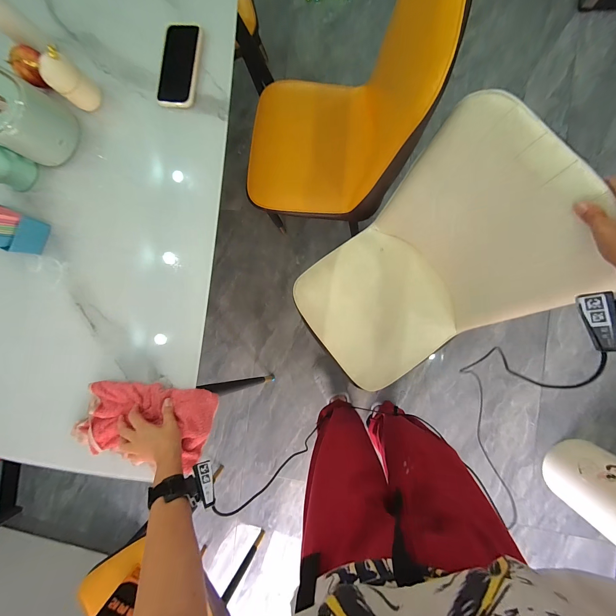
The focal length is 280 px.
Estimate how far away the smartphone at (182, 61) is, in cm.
55.9
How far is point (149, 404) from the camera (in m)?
0.53
